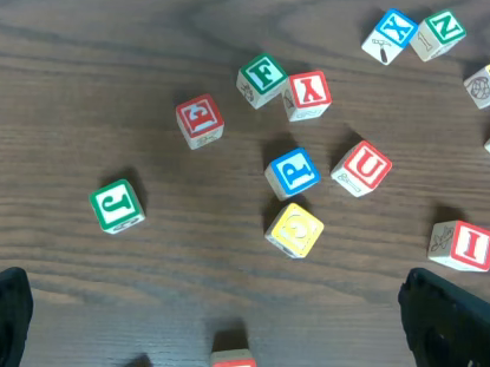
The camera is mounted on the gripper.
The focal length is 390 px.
### After turning the image 90 degrees clockwise, is the green-edged cube located at 113,201 above or below the block located at 461,248?
Above

### If one person said the block located at 461,248 is left of the green-edged cube located at 113,201 and another said the green-edged cube located at 113,201 is left of the block located at 461,248, which claim would be right, the second claim or the first claim?
The second claim

